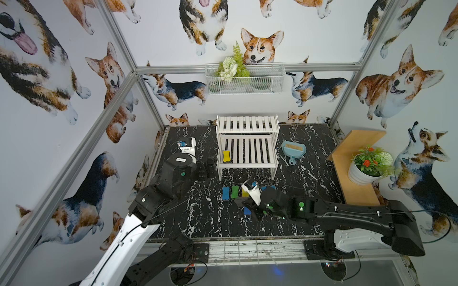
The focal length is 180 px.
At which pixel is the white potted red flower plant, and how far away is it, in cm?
(366, 167), 77.7 cm
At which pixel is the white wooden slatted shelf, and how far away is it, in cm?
(244, 142), 98.2 cm
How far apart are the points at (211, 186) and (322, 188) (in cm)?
59.5
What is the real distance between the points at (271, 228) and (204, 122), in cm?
80.0
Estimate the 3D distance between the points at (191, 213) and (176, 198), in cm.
48.4
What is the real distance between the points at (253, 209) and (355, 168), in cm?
52.3
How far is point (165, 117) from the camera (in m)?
1.21
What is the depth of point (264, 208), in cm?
61.8
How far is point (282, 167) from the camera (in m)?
1.03
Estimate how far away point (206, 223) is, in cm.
83.4
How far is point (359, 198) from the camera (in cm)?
83.9
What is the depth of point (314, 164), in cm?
104.0
